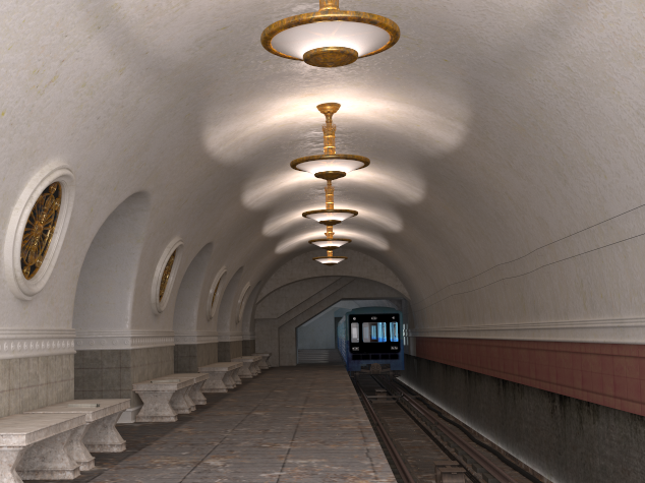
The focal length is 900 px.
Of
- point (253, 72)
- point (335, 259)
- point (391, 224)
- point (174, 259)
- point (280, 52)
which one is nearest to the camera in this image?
point (280, 52)

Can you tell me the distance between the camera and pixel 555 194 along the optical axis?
402 inches

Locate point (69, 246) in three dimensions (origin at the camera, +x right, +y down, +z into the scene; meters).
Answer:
(-2.49, 0.05, 8.73)

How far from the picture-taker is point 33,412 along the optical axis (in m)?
7.57

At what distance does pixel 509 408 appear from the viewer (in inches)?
616

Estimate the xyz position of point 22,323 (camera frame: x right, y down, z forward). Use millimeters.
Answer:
(-2602, 715, 7672)

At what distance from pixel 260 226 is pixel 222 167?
711 cm

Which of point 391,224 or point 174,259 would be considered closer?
point 174,259

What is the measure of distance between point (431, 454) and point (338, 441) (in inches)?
312

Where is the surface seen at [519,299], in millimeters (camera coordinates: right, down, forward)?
(2982, 885, 13938)

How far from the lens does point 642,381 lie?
28.6 ft

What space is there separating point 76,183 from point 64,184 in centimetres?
47

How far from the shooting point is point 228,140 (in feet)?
38.3

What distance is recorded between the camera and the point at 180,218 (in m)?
13.1

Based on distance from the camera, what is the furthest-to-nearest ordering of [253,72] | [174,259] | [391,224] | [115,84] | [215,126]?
[391,224] > [174,259] > [215,126] > [253,72] > [115,84]

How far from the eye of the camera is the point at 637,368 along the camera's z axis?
885 cm

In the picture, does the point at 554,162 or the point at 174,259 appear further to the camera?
the point at 174,259

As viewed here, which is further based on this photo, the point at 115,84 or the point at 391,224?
the point at 391,224

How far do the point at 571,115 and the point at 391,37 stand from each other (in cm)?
255

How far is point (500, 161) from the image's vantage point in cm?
1117

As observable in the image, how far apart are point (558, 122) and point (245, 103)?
3.59 meters

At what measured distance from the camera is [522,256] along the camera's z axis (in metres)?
13.0

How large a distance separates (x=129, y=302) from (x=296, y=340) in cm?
2236
